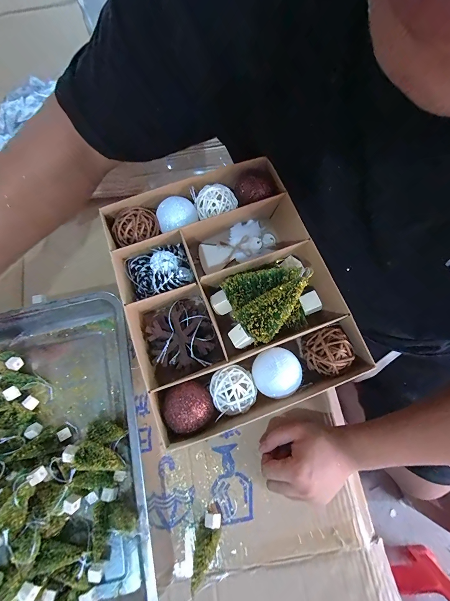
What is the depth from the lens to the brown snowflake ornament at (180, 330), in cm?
22.8
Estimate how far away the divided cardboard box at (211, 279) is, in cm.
23.5
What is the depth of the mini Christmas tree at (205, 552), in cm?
35.5
